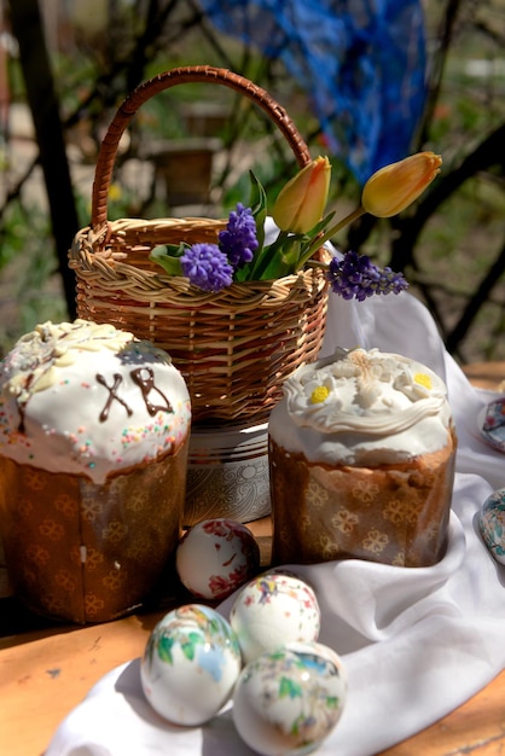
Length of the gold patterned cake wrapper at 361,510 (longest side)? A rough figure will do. About 9 cm
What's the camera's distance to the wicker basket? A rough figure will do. About 71 cm
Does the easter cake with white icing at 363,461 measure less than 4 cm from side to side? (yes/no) No
